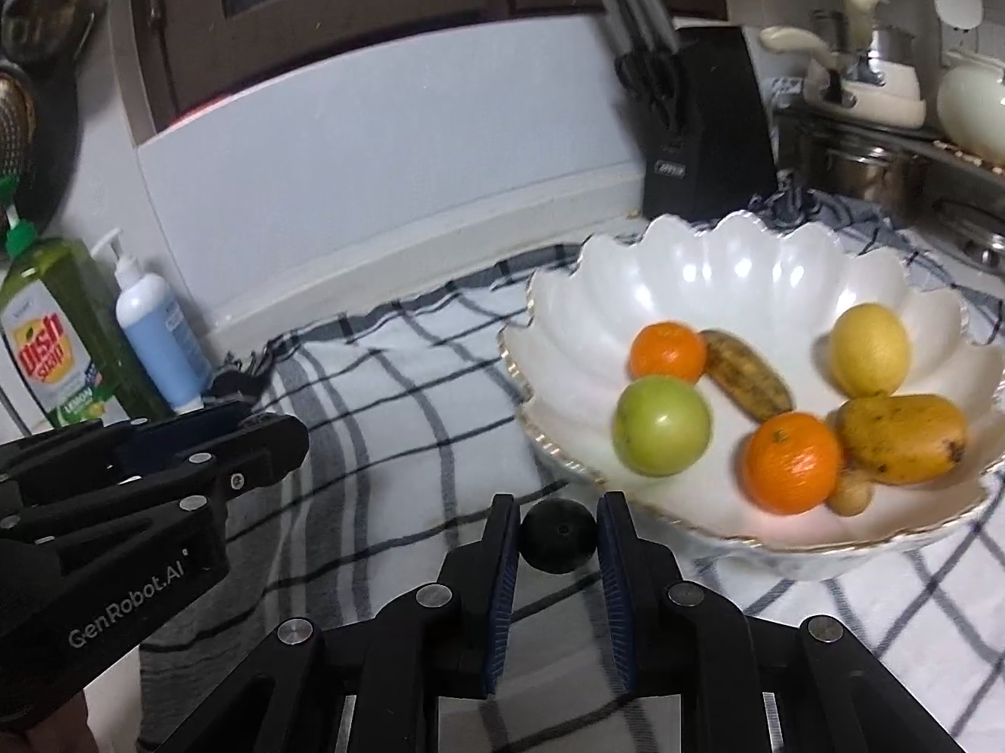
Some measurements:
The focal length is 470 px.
### Which way should I push the lemon to get it farther from the green fruit at column 661, row 422: left or right, from the camera's view?
Right

### Which direction, right or left, should a viewer glance to move from the lemon over to the green fruit at column 661, row 422 in this picture?
Left

### Making a collage where they overlap and the real depth order is kept, which of the lemon or the small dark round fruit at column 556, row 541 goes behind?
The lemon

### Which side of the frame should the arm head for if it wants to avoid the white scalloped bowl at column 752, row 282: right or left?
Left

